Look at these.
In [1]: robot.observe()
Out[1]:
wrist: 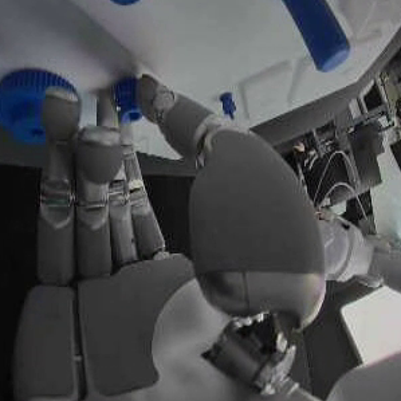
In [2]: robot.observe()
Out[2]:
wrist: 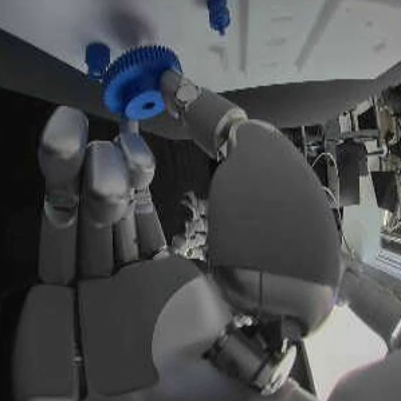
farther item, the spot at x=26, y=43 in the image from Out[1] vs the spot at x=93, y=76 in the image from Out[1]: the spot at x=93, y=76 in the image from Out[1]
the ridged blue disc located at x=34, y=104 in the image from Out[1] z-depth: 6.7 centimeters
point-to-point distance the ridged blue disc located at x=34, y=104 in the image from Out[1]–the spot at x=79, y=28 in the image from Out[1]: 4.8 centimeters
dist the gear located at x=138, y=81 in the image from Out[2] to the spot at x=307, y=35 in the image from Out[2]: 14.4 centimeters
